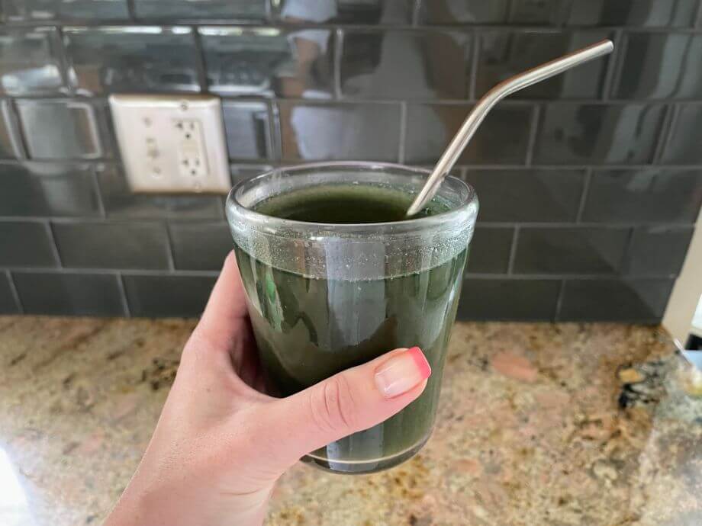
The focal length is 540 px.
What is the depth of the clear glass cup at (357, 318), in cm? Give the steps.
Opposite edges: (351, 161), (351, 473)
True span ≈ 21.7 cm
Span in the image = 473 - 161 = 312 px
Distance = focal length × true span / span in the image = 540 × 21.7 / 312 = 37.6 cm
